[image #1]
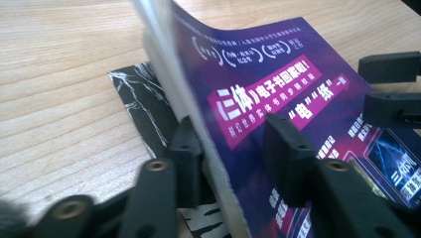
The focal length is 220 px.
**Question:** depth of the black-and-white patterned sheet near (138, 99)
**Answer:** 12.4 centimeters

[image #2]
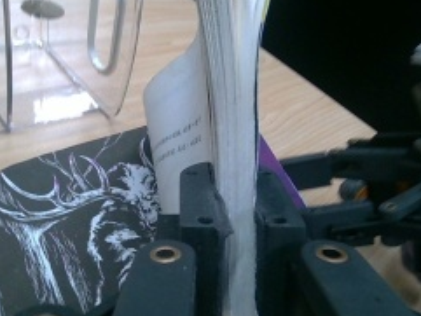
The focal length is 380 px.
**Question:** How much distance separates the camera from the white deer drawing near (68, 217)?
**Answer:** 22.4 centimeters

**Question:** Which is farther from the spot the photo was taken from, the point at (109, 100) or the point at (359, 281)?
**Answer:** the point at (109, 100)

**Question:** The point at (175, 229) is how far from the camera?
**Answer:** 8.7 centimeters

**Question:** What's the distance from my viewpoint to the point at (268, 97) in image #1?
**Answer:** 14.1 centimeters

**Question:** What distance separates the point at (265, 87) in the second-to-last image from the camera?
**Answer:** 14.4 centimeters

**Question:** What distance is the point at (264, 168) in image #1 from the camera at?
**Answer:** 9.5 centimeters

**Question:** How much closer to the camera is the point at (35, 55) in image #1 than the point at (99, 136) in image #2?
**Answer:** 17.6 centimeters

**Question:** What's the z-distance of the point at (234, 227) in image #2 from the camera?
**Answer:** 8.9 centimeters

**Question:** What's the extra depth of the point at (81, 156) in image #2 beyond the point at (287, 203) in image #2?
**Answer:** 17.2 centimeters

